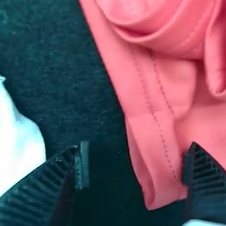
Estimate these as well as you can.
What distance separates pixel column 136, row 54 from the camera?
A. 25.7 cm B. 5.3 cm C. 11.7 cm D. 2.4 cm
C.
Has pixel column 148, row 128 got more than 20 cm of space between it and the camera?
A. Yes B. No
B.
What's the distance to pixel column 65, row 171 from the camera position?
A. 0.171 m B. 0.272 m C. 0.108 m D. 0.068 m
C.
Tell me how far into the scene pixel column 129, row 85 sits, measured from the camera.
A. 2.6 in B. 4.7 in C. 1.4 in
B.
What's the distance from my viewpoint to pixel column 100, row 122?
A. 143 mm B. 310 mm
A.
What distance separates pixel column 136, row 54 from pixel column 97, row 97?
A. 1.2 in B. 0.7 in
A.
